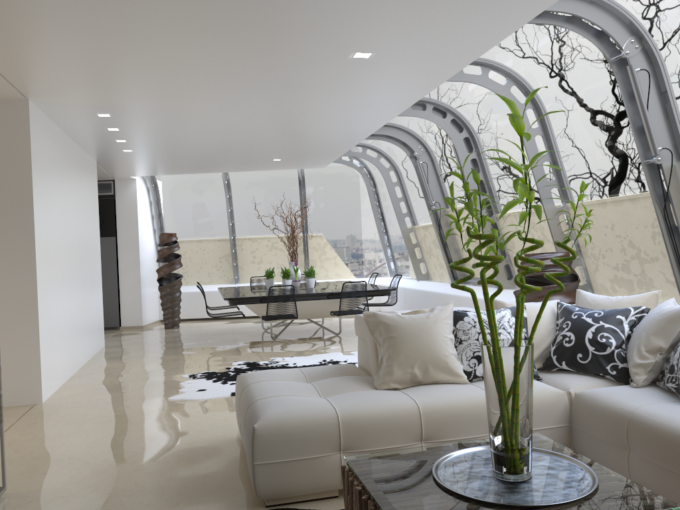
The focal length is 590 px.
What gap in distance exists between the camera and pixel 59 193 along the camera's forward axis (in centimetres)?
669

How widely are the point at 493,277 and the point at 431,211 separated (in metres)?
6.92

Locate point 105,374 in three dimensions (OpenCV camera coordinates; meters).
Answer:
(-2.74, 1.41, 6.90)

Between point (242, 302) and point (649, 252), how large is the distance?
16.5ft

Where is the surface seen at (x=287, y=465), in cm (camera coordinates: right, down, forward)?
(-27, 108, 303)

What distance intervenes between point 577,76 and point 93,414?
5369mm

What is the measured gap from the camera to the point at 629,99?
187 inches

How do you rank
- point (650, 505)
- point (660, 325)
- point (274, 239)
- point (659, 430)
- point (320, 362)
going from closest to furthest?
point (650, 505) < point (659, 430) < point (660, 325) < point (320, 362) < point (274, 239)

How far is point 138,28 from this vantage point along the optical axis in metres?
4.01

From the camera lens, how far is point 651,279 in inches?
216

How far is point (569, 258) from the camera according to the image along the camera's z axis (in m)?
2.25

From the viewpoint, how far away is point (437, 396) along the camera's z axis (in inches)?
132

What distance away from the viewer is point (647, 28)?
4.59 meters

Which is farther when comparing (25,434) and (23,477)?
(25,434)

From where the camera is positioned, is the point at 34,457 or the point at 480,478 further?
the point at 34,457

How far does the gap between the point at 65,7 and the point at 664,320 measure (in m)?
4.02

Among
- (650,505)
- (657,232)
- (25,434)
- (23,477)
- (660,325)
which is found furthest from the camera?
(657,232)

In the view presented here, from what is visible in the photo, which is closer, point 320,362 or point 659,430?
point 659,430

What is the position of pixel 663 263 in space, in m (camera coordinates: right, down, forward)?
(2.90, 0.07, 5.28)

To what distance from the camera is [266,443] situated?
3.01m

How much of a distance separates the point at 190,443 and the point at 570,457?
108 inches

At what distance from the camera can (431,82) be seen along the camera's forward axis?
5.60 m

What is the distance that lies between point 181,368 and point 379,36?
4.64 m
